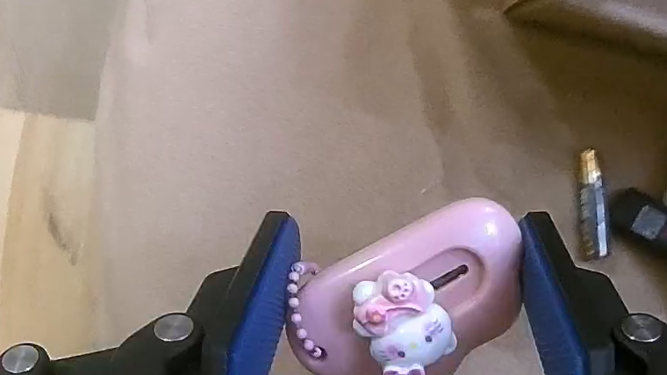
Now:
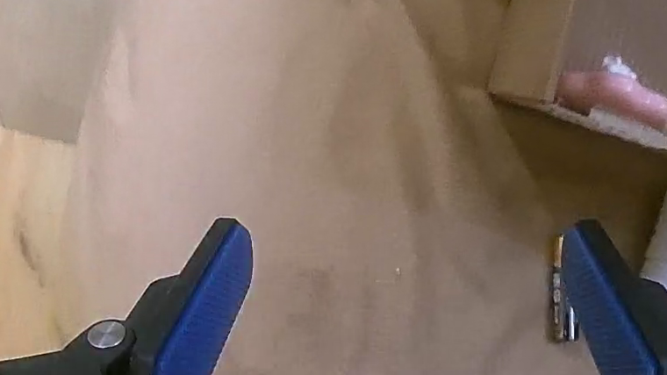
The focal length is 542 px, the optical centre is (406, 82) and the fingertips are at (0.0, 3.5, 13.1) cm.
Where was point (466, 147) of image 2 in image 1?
[484, 66]
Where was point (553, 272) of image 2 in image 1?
[580, 188]
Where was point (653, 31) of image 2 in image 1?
out of view
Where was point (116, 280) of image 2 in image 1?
[145, 246]
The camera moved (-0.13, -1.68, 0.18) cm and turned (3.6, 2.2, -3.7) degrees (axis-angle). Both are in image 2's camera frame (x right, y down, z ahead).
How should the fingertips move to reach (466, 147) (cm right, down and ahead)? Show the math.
In image 1: (484, 66)
Lens distortion: small
Corrected for the turn = (484, 66) rotated by (-3.6, -2.2, 3.7) degrees = (463, 104)
Parallax in y = 104 − 147 = -43 px
Pixels from centre = 104 − 82 = 22 px
Depth = (focal length × move down − pixels from centre × move ahead) / parallax = (542 × (-1.68) − 22 × 0.18) / (-43) = (-910.56 − 3.96) / (-43) = -914.52 / (-43) = 21.3 cm
Right of the camera = (x − centre x) × depth / focal length = (466 − 406) × 21.3 / 542 = 2.4 cm
Down from the camera = (y − centre y) × depth / focal length = (147 − 82) × 21.3 / 542 = 2.6 cm
Offset = (right, down, depth) − fingertips = (2.4, 2.6, 21.3) − (0.0, 3.5, 13.1) = (2.4, -0.9, 8.2) cm
Would closing now pinch that exact spot? no
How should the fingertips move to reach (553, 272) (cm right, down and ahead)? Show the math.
In image 1: (580, 188)
Lens distortion: too large to triangulate
Depth by eye ≈ 19.8 cm
Right of the camera ≈ 5.8 cm
Down from the camera ≈ 7.5 cm
Offset = (right, down, depth) − fingertips = (5.8, 7.5, 19.8) − (0.0, 3.5, 13.1) = (5.8, 4.0, 6.7) cm
Would closing now pinch that exact spot? no
